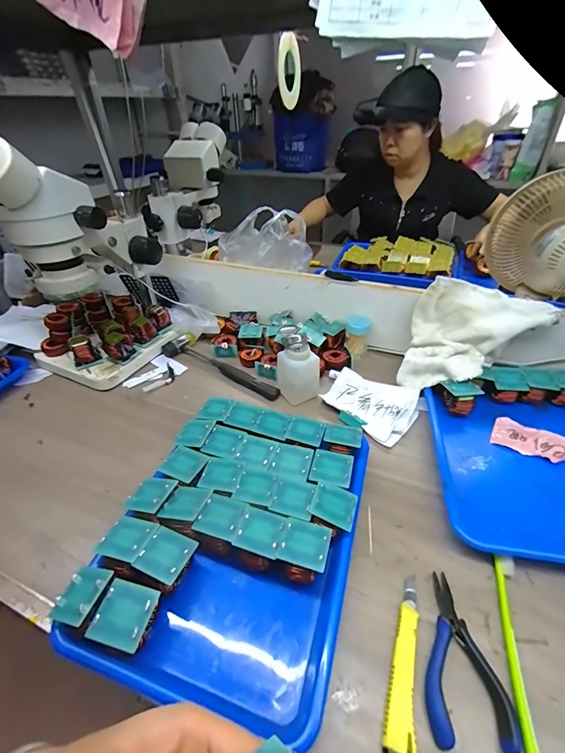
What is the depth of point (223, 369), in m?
0.63
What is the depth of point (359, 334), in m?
0.64
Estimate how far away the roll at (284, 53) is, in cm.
83.0
